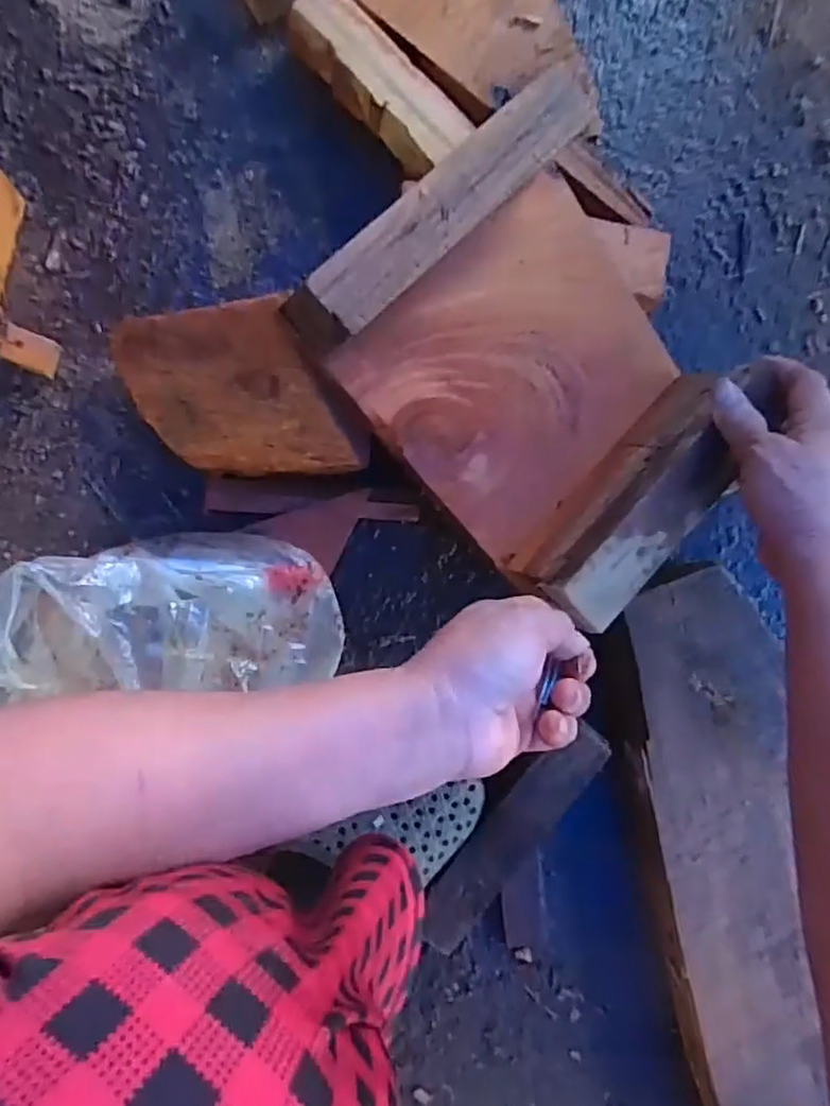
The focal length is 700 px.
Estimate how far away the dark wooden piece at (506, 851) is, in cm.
48.1
